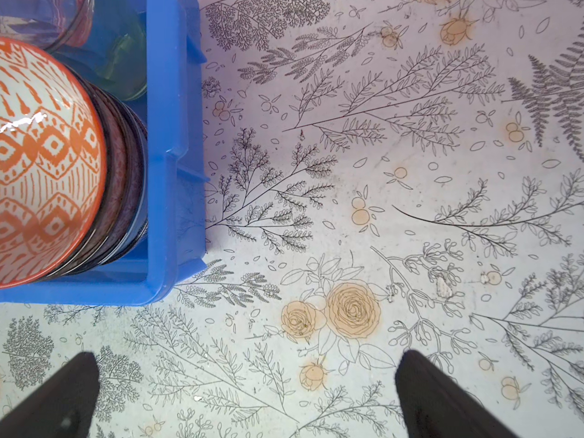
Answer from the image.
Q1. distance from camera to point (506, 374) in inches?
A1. approx. 9.4 inches

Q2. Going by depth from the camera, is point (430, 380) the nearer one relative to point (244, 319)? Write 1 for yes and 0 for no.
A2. 1

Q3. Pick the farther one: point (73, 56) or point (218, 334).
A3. point (218, 334)

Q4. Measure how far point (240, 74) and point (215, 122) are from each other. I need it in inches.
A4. approx. 1.8 inches

